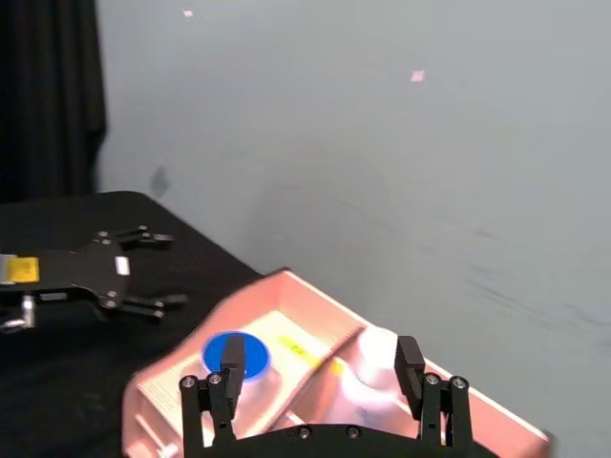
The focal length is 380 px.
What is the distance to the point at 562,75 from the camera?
34.9 cm

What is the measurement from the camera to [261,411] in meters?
0.309

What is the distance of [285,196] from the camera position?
0.588m

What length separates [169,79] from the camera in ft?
2.311

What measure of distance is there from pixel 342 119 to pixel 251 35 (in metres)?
0.205

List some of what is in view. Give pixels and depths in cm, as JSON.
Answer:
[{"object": "dark curtain", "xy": [48, 95], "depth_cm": 79.5}]

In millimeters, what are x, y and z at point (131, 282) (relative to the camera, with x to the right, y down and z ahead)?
(-254, 79, 552)

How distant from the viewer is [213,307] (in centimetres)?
54.4

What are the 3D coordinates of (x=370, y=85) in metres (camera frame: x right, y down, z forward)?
(0.084, -0.179, 0.465)

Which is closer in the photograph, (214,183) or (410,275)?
(410,275)

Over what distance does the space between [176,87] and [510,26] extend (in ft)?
1.821

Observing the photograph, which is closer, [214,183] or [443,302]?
[443,302]

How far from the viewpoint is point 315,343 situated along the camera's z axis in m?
0.398

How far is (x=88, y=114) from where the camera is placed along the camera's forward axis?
2.785ft

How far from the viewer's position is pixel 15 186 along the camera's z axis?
87.4 centimetres

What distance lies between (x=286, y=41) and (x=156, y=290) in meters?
0.404

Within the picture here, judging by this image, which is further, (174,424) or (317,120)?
(317,120)

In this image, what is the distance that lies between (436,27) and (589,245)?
0.275 m
